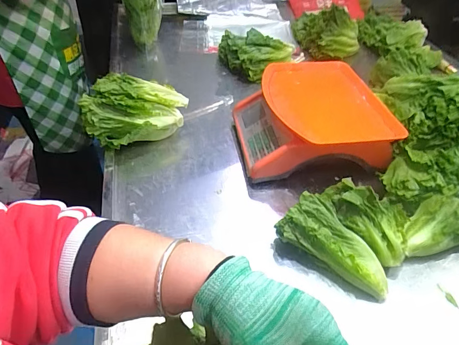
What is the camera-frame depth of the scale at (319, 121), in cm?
74.6
